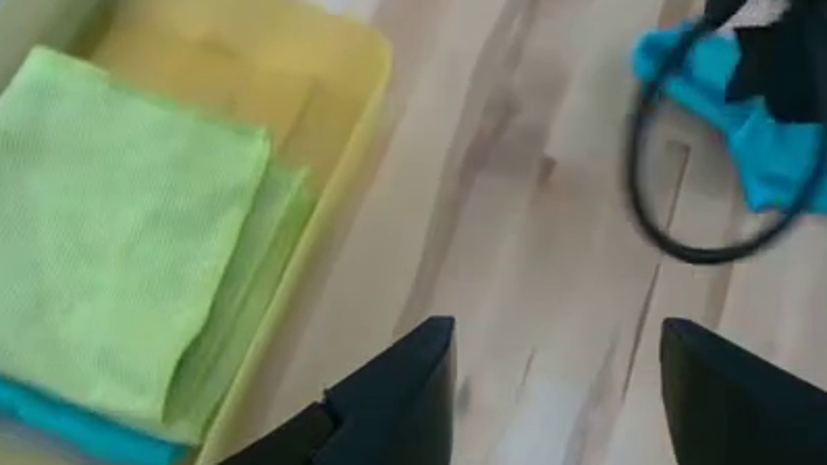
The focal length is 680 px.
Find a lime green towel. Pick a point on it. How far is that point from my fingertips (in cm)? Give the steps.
Where the fingertips would meet: at (560, 346), depth: about 11.0 cm
Lime green towel: at (50, 277), depth: about 29.9 cm
Ahead = object depth - fingertip depth = 29.9 - 11.0 = 18.9 cm
Right of the fingertips: about -21.1 cm
Down from the fingertips: about 0.3 cm
Straight-line distance = sqrt(ahead^2 + right^2 + down^2) = sqrt(18.9^2 + (-21.1)^2 + 0.3^2) = 28.3 cm
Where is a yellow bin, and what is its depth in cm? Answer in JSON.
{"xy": [190, 32], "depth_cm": 39.8}
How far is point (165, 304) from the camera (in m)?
0.301
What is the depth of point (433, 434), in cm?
8.6
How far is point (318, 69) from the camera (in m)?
0.399
